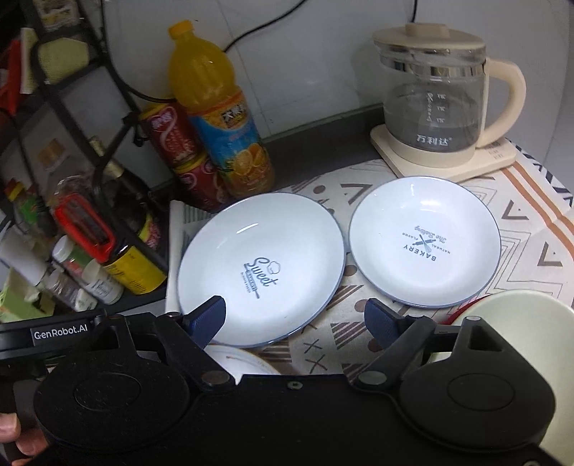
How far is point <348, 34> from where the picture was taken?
321 millimetres
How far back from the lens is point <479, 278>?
223 millimetres
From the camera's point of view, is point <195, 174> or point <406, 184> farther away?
point <195, 174>
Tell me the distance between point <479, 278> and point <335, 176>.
245 millimetres
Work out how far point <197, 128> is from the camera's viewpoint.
312 millimetres
